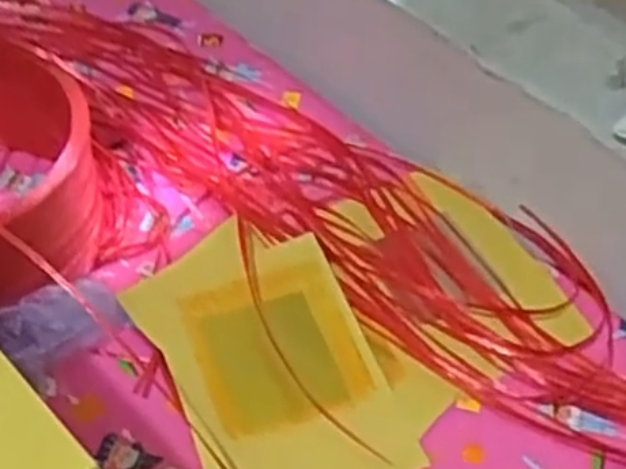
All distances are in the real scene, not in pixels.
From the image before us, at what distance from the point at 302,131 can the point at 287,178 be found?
0.070 metres

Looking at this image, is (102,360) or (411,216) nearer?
(102,360)

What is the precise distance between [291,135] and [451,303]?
0.875 ft

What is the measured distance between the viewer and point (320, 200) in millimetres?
876

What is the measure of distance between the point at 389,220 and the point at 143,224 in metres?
0.222

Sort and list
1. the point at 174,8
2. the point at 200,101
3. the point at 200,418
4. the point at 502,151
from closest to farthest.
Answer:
the point at 200,418 < the point at 502,151 < the point at 200,101 < the point at 174,8

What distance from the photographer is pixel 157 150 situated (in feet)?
2.977

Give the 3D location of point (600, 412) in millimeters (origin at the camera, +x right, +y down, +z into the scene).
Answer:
(216, 134, 713)

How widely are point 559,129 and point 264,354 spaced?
0.968ft

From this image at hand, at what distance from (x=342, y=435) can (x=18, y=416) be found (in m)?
0.278

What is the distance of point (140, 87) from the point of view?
982 millimetres

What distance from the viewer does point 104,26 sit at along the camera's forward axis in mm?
1072

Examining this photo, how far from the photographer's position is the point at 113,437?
692mm

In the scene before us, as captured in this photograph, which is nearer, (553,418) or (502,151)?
(553,418)

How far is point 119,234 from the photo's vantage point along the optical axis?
83.7 cm

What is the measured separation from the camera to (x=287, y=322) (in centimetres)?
76.2

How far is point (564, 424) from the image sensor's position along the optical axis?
27.86 inches

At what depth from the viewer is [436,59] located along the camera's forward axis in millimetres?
842

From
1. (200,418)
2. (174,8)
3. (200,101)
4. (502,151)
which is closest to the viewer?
(200,418)

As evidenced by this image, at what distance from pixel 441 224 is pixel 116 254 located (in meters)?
0.291

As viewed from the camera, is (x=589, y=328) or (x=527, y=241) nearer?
(x=589, y=328)

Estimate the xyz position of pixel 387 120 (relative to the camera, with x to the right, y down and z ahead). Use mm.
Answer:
(70, -108, 908)

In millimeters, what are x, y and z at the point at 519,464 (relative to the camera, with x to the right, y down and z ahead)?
(150, 167, 684)
